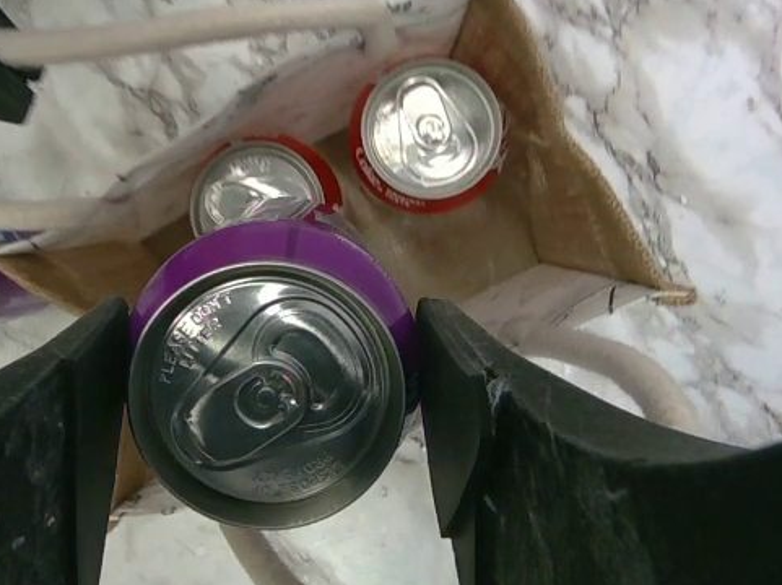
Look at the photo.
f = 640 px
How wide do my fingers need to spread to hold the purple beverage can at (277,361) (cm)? Probably around 5.7 cm.
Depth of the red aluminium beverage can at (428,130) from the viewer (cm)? Around 24.7 cm.
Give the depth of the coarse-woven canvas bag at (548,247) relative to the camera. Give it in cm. 31.2 cm from the camera.
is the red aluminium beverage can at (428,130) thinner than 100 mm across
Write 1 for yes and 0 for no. 1
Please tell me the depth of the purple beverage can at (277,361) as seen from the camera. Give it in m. I'd say 0.122 m.
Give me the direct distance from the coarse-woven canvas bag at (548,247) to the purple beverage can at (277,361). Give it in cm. approx 22.7 cm
